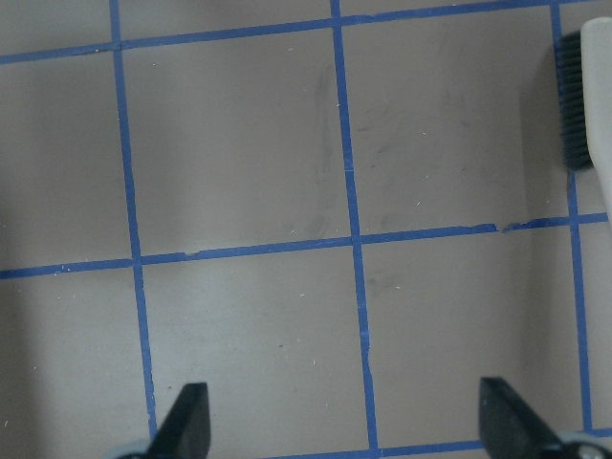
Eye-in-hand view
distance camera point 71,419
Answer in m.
0.498 metres.
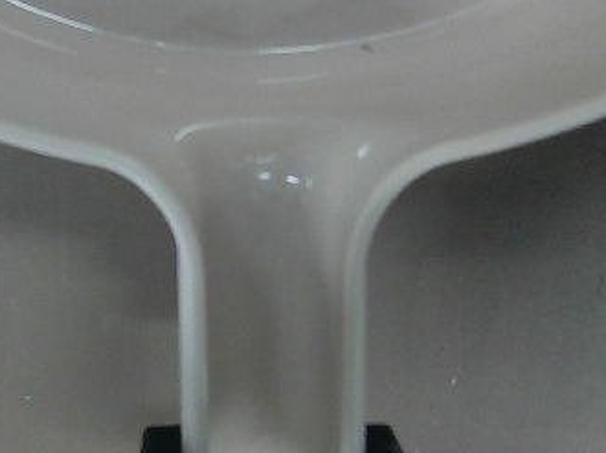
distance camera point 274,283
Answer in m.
0.148 metres.
